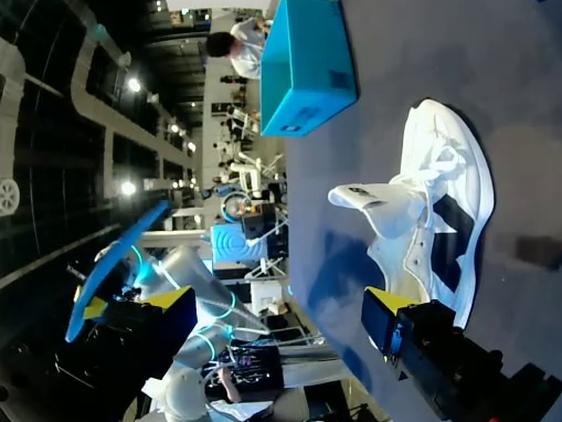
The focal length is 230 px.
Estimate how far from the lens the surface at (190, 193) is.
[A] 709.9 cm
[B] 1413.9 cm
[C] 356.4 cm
A

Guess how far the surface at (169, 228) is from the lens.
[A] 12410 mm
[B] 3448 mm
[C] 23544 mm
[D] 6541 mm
D

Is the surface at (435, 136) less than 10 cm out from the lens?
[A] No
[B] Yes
A

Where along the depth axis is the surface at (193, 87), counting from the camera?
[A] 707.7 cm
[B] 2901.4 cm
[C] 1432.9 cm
A

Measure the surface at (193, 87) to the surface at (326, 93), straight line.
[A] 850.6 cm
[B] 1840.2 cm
A

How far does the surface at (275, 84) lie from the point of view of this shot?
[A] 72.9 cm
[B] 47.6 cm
A

